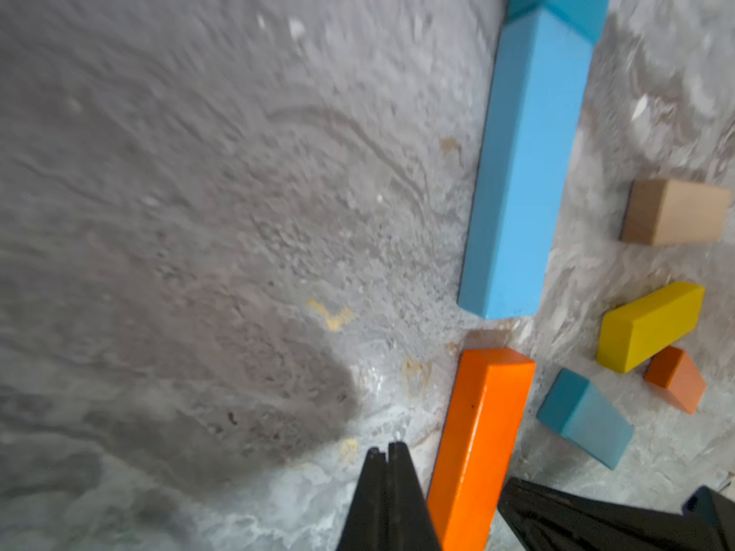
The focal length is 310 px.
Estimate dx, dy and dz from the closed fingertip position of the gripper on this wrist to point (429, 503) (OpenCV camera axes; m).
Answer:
(0.020, 0.036, 0.031)

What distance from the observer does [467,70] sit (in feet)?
0.31

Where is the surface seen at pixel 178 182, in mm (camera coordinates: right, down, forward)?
(-40, -19, 69)

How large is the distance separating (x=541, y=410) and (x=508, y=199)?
4.57 inches

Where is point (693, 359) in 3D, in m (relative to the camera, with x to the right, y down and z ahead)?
(0.286, 0.069, 0.250)

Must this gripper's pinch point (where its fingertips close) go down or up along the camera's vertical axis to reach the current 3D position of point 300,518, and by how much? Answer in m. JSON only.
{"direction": "down", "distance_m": 0.023}

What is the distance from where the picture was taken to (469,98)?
96mm

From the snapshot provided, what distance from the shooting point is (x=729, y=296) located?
0.839 ft

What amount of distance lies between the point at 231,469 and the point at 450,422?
0.08 meters

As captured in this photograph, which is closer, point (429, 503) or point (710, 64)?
point (429, 503)

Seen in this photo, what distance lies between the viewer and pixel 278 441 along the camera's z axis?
9.3 cm

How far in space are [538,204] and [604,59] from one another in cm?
7.2

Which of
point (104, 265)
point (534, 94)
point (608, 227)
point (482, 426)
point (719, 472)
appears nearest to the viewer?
point (104, 265)

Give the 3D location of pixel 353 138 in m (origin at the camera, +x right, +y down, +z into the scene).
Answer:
(-0.003, -0.034, 0.083)

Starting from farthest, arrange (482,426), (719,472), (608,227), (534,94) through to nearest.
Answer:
(719,472)
(608,227)
(482,426)
(534,94)

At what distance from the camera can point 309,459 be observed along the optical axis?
0.10 metres

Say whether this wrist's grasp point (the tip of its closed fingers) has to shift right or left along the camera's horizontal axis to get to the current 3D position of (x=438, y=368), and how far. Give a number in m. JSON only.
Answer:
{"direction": "right", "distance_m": 0.021}

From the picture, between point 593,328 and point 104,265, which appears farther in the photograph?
point 593,328

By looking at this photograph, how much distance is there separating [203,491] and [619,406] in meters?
0.25

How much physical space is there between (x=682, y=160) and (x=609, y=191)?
72mm

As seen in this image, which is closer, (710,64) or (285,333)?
(285,333)

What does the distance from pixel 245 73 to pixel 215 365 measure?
6.5 centimetres

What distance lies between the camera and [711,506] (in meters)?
0.12

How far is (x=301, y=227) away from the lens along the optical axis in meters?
0.08

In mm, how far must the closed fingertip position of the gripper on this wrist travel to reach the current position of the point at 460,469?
37

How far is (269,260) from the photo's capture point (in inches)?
3.18

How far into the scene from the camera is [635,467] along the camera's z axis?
0.24 m
